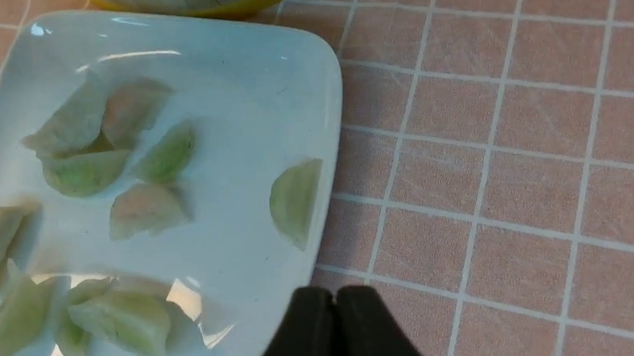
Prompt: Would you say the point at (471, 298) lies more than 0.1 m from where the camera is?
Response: yes

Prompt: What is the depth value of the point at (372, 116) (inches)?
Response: approx. 15.8 in

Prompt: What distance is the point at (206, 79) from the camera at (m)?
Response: approx. 0.435 m

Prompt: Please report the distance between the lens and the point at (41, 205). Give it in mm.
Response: approx. 440 mm

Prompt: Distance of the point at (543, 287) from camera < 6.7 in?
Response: no

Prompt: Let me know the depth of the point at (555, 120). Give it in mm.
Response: approx. 372 mm

